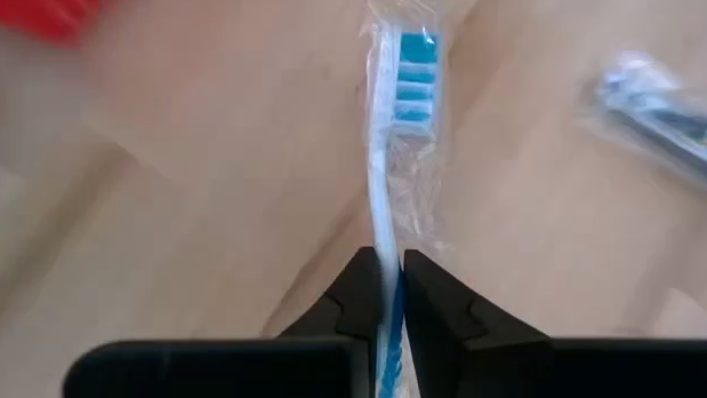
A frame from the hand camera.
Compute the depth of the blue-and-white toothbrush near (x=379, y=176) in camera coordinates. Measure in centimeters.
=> It's roughly 11.1 centimeters from the lens.
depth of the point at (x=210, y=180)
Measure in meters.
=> 0.129 meters from the camera.
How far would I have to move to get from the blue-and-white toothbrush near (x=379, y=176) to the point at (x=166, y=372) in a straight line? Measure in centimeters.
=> Close to 8.4 centimeters.
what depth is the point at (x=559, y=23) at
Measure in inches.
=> That's 5.9 inches.
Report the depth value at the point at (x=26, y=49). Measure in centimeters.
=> I'd estimate 12.2 centimeters.
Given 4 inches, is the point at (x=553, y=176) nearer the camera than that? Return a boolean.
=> False
